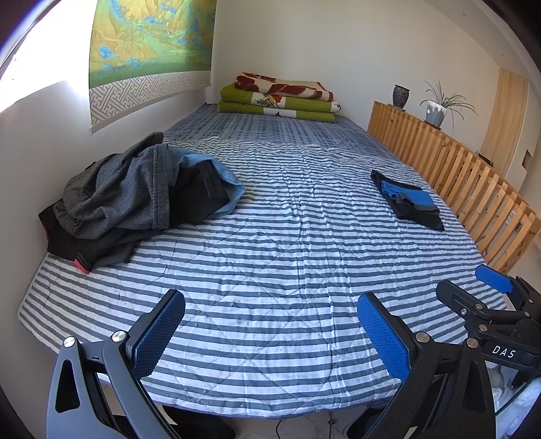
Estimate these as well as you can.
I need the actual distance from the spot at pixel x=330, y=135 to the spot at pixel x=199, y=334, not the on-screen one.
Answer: I get 1218mm.
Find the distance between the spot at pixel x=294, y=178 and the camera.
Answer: About 653mm.
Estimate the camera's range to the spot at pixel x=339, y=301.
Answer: About 348mm.
